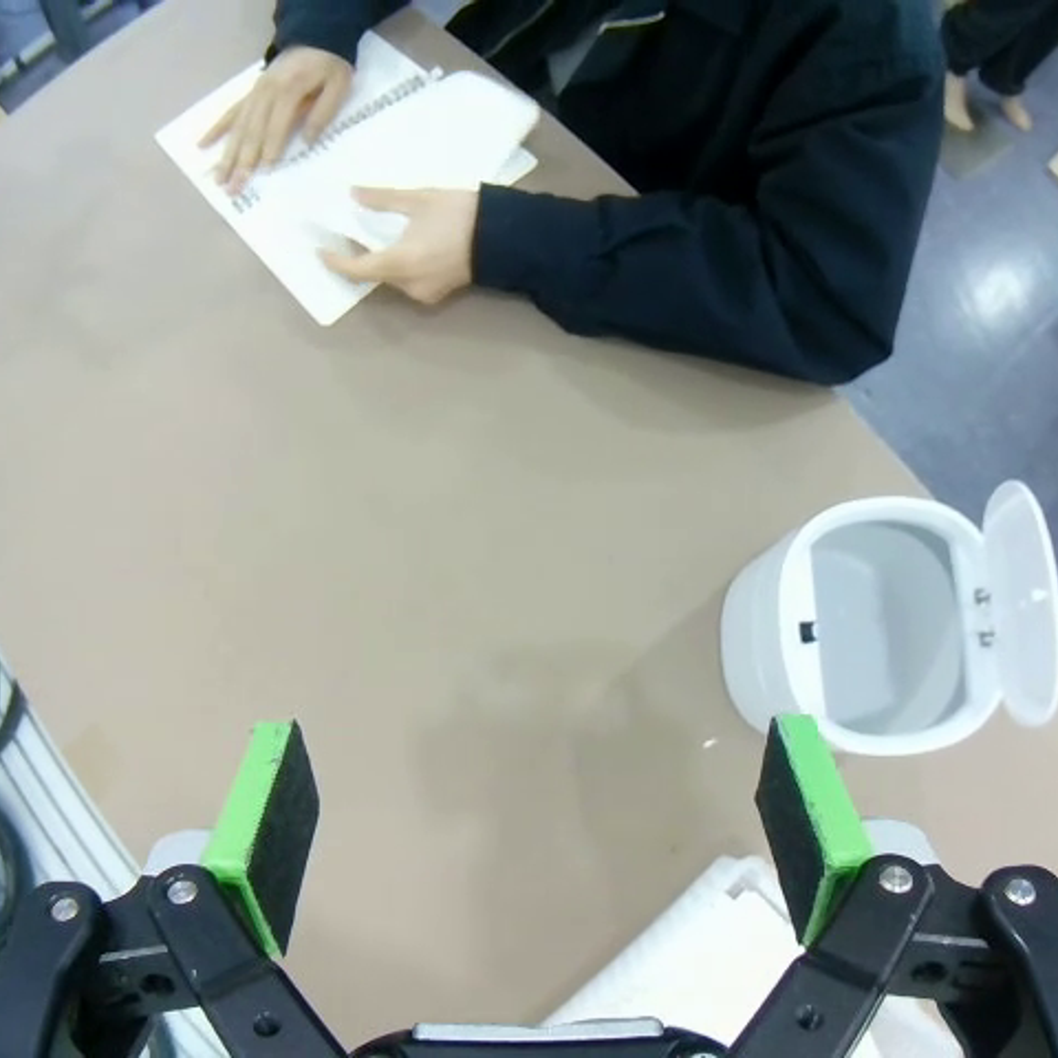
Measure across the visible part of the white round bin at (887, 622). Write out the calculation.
Actual size ~ 13.3 cm
Edge pixels: (876, 498), (906, 755)
Size in pixels = sqrt((906 - 876)**2 + (755 - 498)**2) = 259 px
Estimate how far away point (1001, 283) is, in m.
1.602
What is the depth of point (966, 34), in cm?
144.9
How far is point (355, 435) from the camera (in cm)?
52.3
